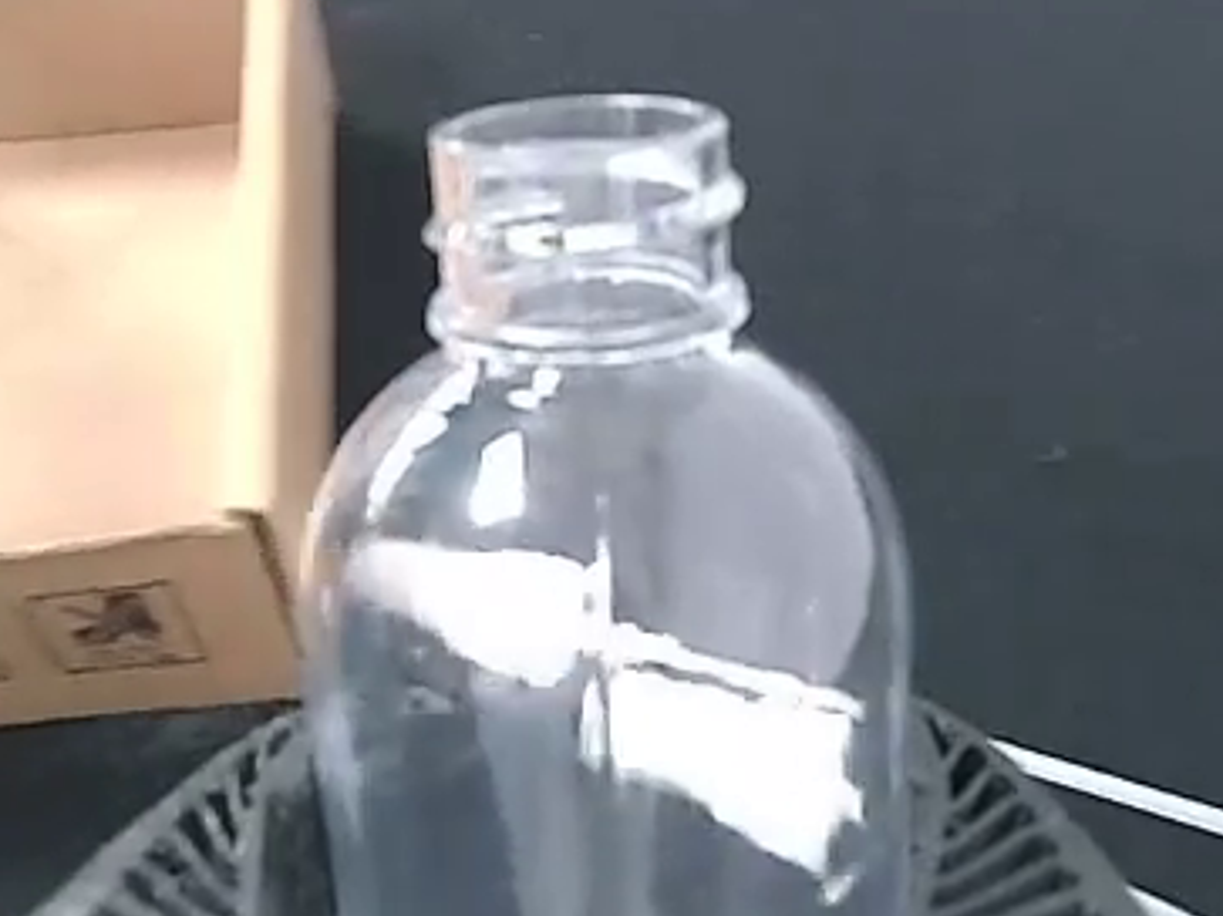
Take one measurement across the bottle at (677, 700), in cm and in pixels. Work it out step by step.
Physical size ≈ 5.4 cm
Edges: (308, 700), (904, 700)
Size in pixels = 904 − 308 = 596 px
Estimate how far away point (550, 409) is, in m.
0.12
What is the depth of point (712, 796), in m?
0.13
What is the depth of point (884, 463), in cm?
26.4
